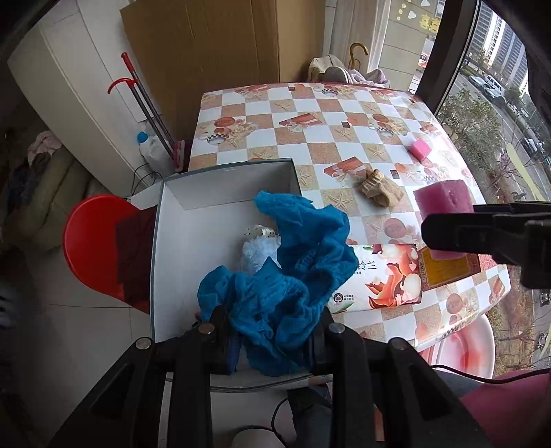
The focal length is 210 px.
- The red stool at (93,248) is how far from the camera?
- Maybe 19.0 inches.
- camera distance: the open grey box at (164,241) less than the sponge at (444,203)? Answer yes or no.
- no
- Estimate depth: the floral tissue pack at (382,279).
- About 9.9 inches.
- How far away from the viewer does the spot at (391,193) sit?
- 13.3 inches from the camera.
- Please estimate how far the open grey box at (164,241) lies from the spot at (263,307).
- Straight line: 9.7 inches.
